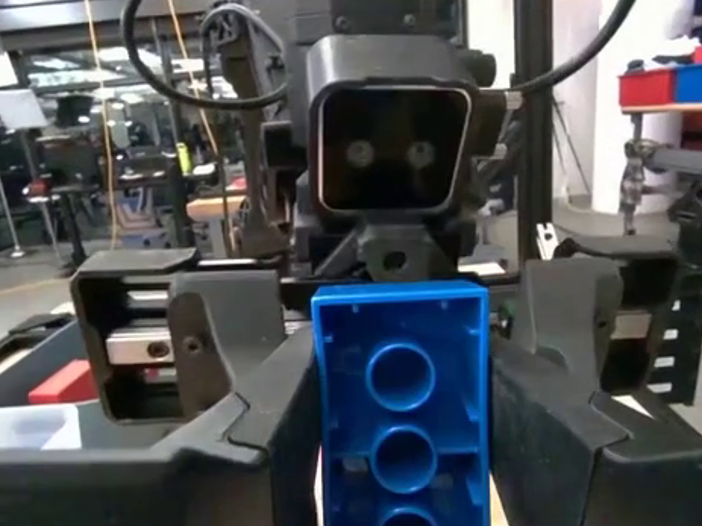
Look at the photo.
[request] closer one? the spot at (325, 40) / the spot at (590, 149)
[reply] The spot at (325, 40).
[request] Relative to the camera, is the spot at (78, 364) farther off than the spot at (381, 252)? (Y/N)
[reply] Y.
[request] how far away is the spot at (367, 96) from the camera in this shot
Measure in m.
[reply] Approximately 0.134 meters.
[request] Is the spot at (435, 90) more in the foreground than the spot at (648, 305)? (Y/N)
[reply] Y.
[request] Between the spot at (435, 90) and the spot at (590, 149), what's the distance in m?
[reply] Approximately 5.039 meters.
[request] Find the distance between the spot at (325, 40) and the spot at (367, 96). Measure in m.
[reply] Approximately 0.026 meters.
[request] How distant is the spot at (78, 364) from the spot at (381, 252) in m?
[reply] Approximately 0.433 meters.
